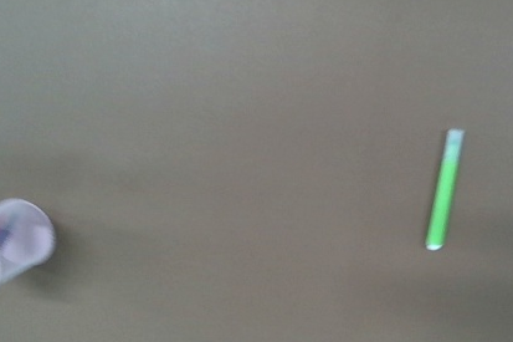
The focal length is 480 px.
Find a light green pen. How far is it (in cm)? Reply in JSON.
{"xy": [442, 200], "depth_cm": 52.2}
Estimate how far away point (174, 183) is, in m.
0.553
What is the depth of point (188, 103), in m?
0.531
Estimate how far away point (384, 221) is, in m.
0.540
